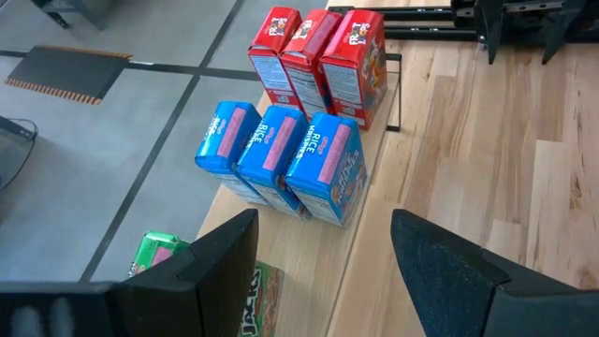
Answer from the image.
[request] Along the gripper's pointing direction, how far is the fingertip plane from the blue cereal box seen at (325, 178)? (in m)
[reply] 0.133 metres
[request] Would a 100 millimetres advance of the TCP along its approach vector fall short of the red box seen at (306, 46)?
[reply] yes
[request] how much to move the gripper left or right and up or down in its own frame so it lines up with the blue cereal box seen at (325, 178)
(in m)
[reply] 0.009 metres right, 0.034 metres down
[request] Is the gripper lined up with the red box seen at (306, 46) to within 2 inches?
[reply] no
